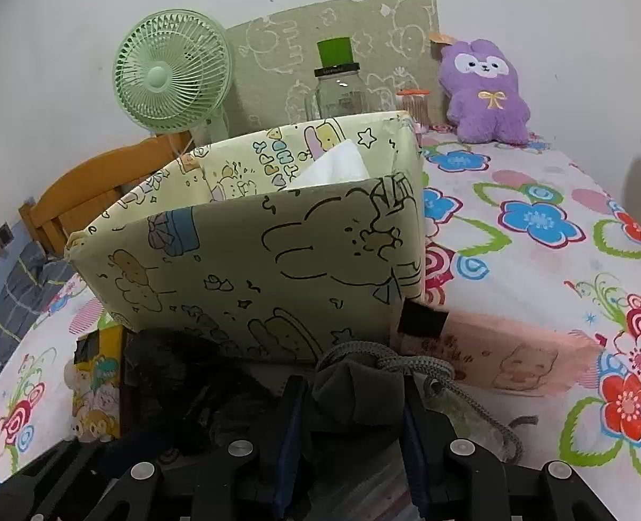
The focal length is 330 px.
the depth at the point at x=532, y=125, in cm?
51.9 centimeters
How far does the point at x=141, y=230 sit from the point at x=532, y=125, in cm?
68.5 centimeters
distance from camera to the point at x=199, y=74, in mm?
413 millimeters
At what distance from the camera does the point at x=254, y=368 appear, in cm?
17.7 centimeters
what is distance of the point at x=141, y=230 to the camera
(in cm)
13.1 centimeters
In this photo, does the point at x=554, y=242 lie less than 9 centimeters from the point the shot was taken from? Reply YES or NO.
NO
